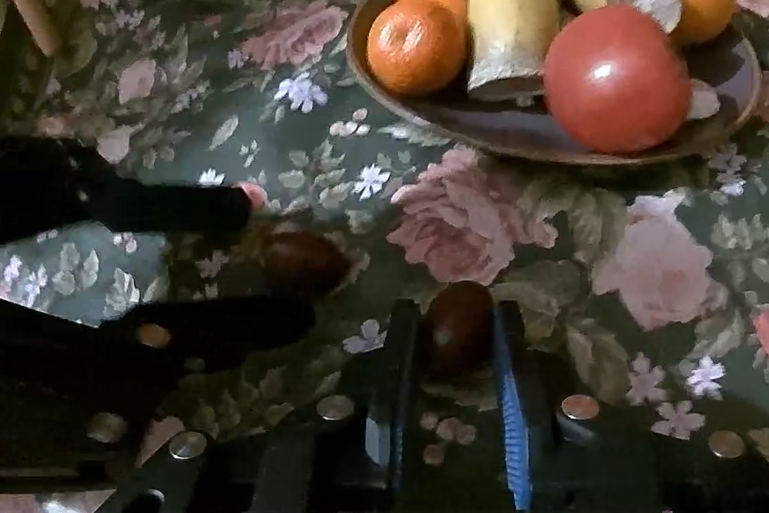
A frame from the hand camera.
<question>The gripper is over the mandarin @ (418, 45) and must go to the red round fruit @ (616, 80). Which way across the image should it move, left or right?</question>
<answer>right</answer>
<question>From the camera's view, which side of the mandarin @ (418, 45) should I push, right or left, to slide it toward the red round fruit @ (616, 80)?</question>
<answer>left</answer>
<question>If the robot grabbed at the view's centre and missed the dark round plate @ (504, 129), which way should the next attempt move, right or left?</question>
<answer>right</answer>
